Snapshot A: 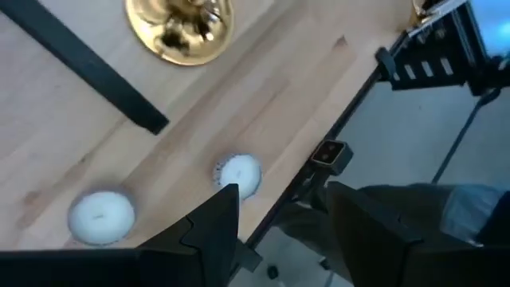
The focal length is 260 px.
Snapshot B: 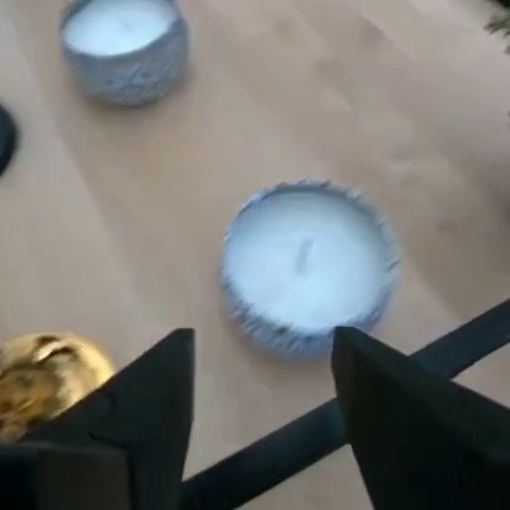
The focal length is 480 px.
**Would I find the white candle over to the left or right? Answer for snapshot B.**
left

